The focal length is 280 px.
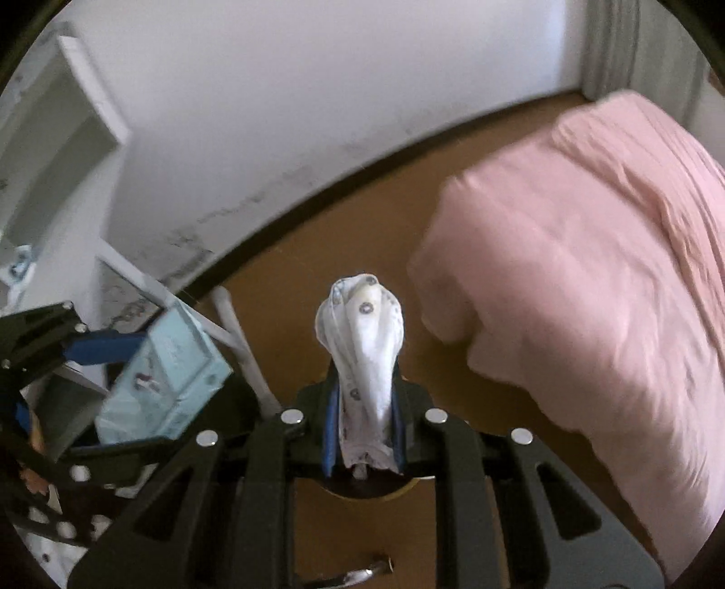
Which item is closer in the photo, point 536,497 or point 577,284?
point 536,497

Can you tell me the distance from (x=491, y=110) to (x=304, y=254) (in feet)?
3.903

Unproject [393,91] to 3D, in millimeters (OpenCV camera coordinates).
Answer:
(109, -727, 783)

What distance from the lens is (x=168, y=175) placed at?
0.586 m

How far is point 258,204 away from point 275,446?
0.944m

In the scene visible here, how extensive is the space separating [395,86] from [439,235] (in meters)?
0.744

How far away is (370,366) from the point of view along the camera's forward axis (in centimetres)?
8.9

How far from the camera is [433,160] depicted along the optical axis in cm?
104.2

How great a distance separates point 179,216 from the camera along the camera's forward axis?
0.706 m

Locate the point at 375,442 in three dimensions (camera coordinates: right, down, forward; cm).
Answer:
(0.4, 4.8, 8.4)

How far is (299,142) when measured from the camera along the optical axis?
0.775m

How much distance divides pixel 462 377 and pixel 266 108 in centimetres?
88.8

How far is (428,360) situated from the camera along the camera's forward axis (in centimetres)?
67.1

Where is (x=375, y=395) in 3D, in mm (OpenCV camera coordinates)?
(4, 31, 85)

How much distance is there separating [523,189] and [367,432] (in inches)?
16.29

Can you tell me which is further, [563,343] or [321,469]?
[563,343]

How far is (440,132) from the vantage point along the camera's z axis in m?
1.055

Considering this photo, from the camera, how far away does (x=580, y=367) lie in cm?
25.4

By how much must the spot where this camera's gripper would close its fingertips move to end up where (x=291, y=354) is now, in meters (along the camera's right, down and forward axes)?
(-0.203, 0.124, 0.637)

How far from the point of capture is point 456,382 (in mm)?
628

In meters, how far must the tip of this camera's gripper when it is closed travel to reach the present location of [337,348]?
0.037

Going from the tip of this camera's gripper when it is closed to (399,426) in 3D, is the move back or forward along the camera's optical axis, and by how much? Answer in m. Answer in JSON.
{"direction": "back", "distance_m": 0.056}

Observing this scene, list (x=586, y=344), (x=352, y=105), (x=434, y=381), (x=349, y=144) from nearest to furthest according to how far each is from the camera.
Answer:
(x=586, y=344)
(x=434, y=381)
(x=352, y=105)
(x=349, y=144)

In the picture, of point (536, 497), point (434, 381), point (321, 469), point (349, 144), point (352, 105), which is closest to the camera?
point (536, 497)

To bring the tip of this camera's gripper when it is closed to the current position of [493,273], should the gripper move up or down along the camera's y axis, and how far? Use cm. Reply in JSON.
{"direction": "up", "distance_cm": 6.8}

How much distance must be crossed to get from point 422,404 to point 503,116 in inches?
66.04

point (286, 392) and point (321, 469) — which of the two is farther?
point (286, 392)
